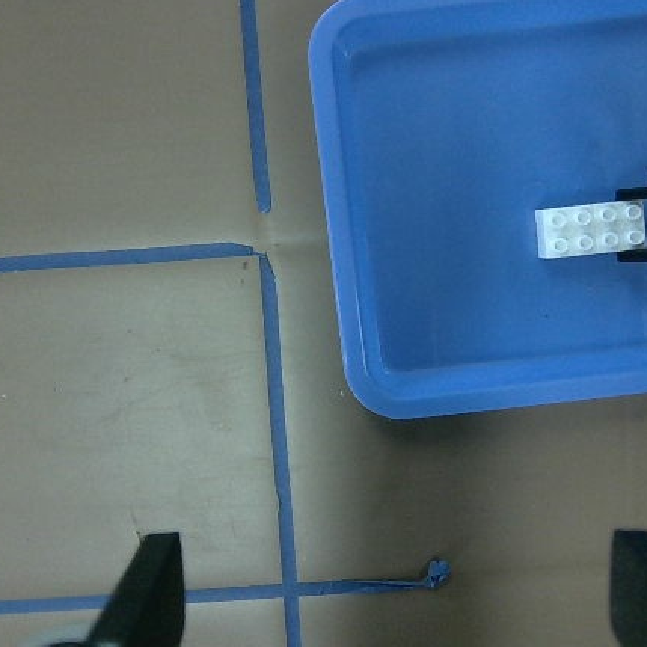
Say whether the shallow glossy blue plastic tray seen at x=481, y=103 is left of the gripper. No.
In the tool frame, where vertically is the shallow glossy blue plastic tray compared with the gripper's line of pointing in centimeters? Positive means up. 14.4
Estimate how much forward motion is left before the fingertips draw level with the shallow glossy blue plastic tray. Report lengths in centimeters. 31.8
